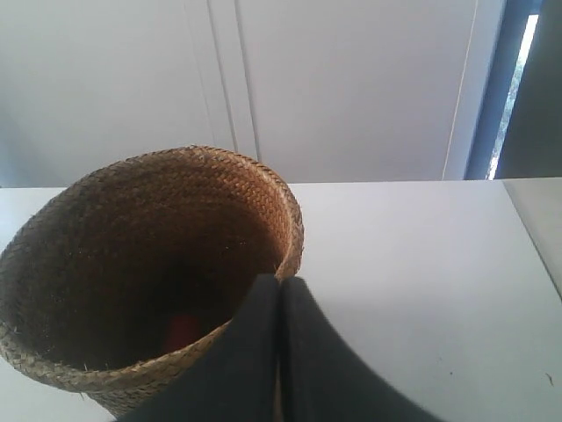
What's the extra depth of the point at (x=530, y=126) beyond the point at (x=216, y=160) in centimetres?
~53.4 cm

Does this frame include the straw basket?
yes

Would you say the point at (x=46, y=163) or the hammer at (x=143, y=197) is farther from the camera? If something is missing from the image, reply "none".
none

